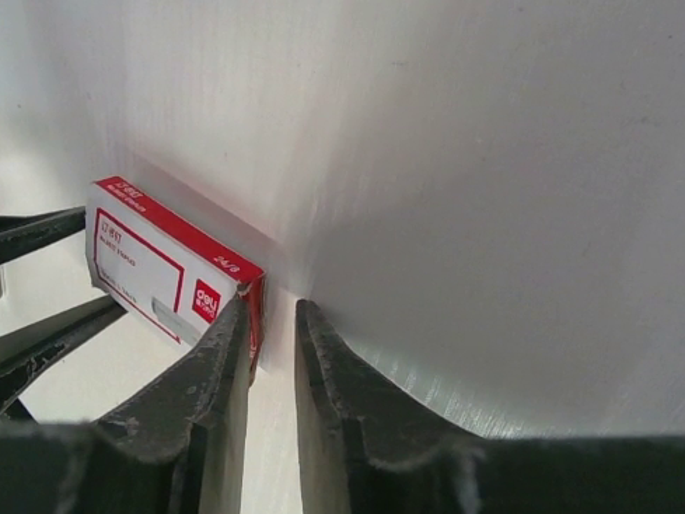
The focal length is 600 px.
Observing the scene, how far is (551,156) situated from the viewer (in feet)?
0.321

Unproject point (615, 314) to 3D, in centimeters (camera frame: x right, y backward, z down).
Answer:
(4.3, -10.1, 0.9)

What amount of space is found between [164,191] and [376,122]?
0.275 ft

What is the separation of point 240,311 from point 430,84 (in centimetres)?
6.2

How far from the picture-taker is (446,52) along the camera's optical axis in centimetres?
10.3

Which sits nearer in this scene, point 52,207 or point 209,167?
point 209,167

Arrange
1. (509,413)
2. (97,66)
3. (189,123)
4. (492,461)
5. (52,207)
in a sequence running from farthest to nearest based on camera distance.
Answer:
(52,207), (97,66), (189,123), (509,413), (492,461)

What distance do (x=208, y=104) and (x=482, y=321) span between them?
0.084m

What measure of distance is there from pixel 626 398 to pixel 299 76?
85 millimetres

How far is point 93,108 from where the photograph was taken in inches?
7.38

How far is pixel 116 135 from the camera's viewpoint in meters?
0.183

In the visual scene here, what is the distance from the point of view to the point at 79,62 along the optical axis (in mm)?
182

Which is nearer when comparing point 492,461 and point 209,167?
point 492,461

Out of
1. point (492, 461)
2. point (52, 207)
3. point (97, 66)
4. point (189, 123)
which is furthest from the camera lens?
point (52, 207)

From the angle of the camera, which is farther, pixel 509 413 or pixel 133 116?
pixel 133 116

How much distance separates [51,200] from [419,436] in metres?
0.212

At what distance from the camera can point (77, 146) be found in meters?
0.203

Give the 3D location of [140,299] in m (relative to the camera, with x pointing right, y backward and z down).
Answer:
(-0.061, -0.176, 0.013)

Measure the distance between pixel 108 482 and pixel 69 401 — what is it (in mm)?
316

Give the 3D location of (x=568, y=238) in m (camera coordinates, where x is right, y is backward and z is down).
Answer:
(0.036, -0.101, -0.003)

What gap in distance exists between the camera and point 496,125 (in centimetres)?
10.2

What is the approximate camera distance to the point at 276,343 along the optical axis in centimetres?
16.5

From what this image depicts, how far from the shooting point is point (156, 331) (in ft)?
0.574
